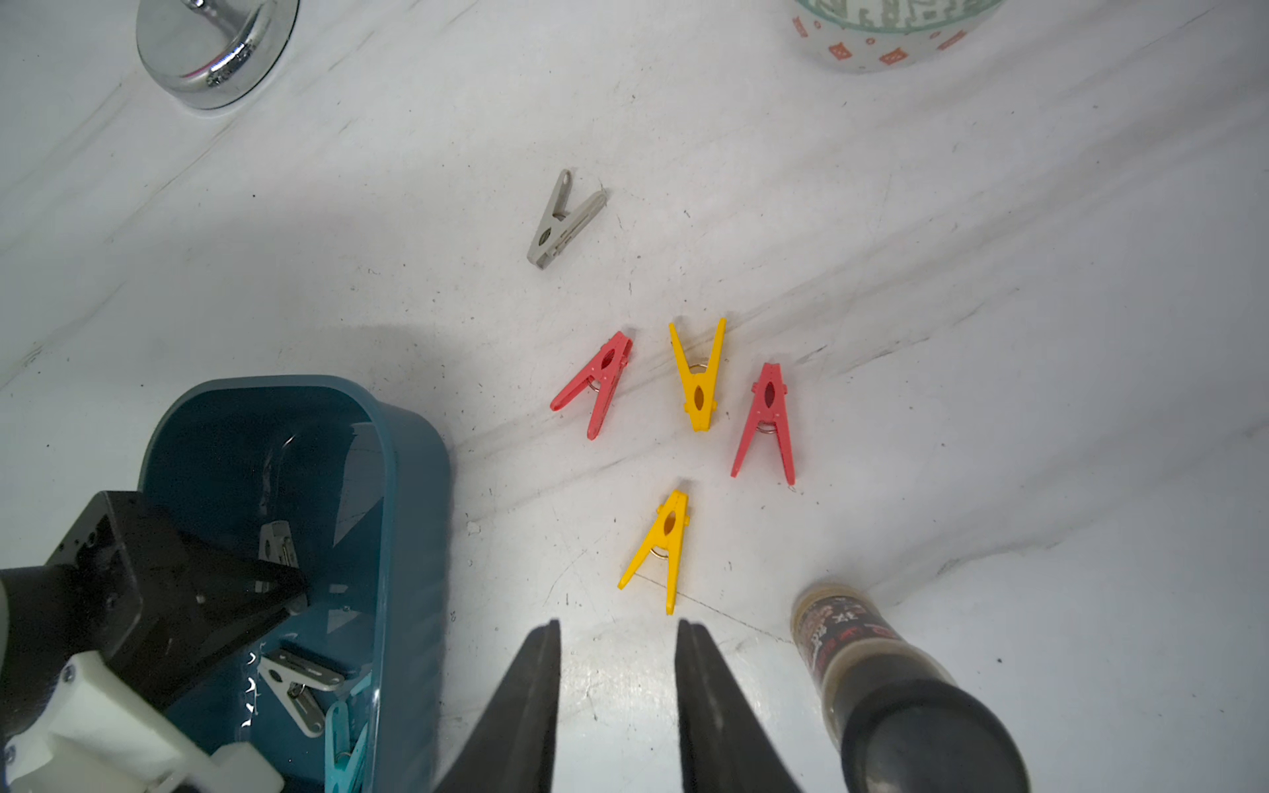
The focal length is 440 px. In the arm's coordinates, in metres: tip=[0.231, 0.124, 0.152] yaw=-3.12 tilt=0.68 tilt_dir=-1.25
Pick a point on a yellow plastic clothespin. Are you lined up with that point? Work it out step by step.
Yellow plastic clothespin: pixel (663, 542)
Going straight down, the gripper lands at: (686, 554)
Offset right in the image ≈ -0.011 m
Offset up in the image ≈ 0.006 m
Image right, in the arm's axes = (cos(yaw), sin(yaw)) = (cos(-3.12), sin(-3.12)) = (-1.000, -0.022)
Image up, in the arm's axes = (-sin(yaw), cos(yaw)) = (0.022, -1.000)
Move = offset right × image right + offset up × image up = -0.011 × (-1.000, -0.022) + 0.006 × (0.022, -1.000) = (0.011, -0.006) m
Goal = tip + move = (0.231, 0.124) + (0.011, -0.006) = (0.242, 0.118) m
Distance to move = √(0.011² + (-0.006)²) = 0.013 m
Lined up (within 0.02 m)? 0.013 < 0.02, so yes
